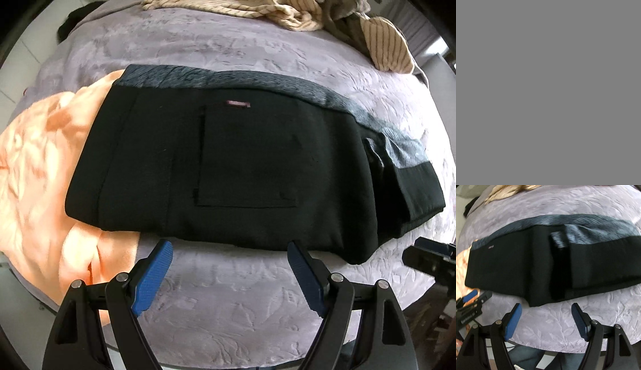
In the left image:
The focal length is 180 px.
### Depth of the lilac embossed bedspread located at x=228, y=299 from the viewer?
I'd estimate 6.0 inches.

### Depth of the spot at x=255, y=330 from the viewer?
I'd estimate 5.6 inches.

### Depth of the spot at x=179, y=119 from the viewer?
I'd estimate 5.9 inches.

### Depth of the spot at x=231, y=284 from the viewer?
I'd estimate 6.1 inches.

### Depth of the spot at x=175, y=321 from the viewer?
I'd estimate 5.5 inches.

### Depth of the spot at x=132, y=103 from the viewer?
I'd estimate 5.7 inches.

